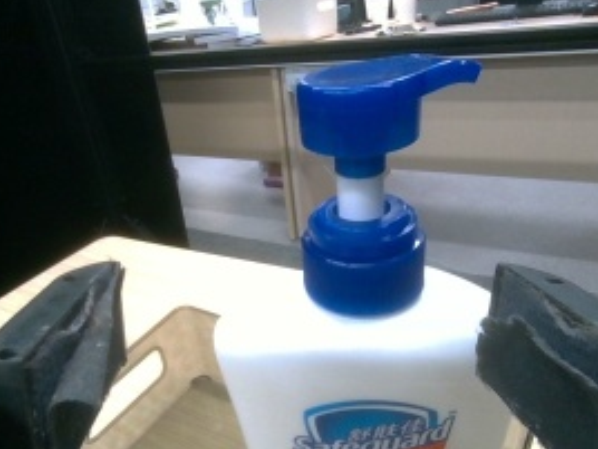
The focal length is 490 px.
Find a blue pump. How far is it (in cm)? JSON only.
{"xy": [358, 97], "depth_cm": 11.2}
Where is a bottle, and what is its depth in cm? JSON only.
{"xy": [371, 416], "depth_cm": 14.7}
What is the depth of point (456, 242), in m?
1.743
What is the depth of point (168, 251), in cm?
64.9
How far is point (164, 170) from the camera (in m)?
1.419
